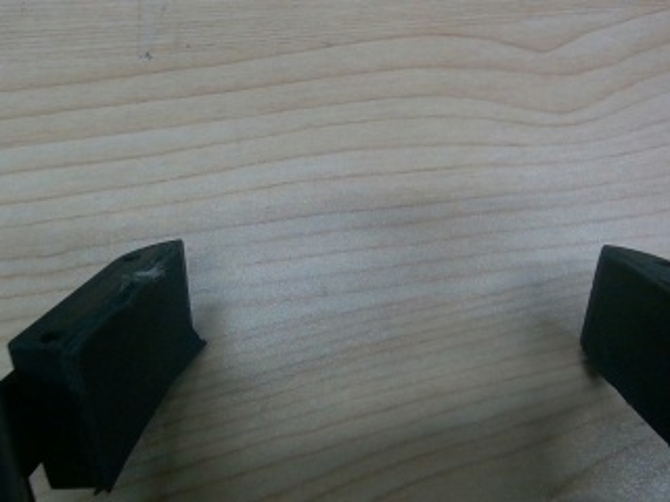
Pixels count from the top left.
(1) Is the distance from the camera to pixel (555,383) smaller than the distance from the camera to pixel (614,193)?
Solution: Yes.
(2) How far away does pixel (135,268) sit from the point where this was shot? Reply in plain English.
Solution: The depth is 0.079m.
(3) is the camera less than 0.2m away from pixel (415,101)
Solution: Yes.
